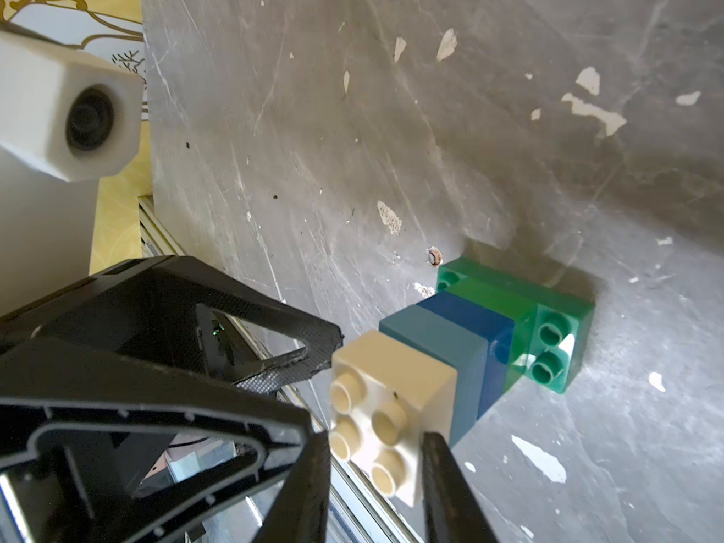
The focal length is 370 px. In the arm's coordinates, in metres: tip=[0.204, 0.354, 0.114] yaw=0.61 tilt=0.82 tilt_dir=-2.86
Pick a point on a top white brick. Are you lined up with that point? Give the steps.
Top white brick: pixel (391, 395)
Spot straight below the gripper: (482, 368)
Error right in the picture ≈ -0.001 m
Error up in the picture ≈ 0.011 m (measured parallel to the ground, though from here the point appears below the landing spot)
Picture right, in the arm's axes = (cos(yaw), sin(yaw)) = (cos(0.61), sin(0.61)) = (0.820, 0.573)
Picture up, in the arm's axes = (-sin(yaw), cos(yaw)) = (-0.573, 0.820)
Move = error right × picture right + error up × picture up = -0.001 × (0.820, 0.573) + 0.011 × (-0.573, 0.820) = (-0.007, 0.008) m
Goal = tip + move = (0.204, 0.354) + (-0.007, 0.008) = (0.197, 0.362) m
Distance to move = √((-0.007)² + 0.008²) = 0.011 m
Lined up (within 0.02 m)? 0.011 < 0.02, so yes
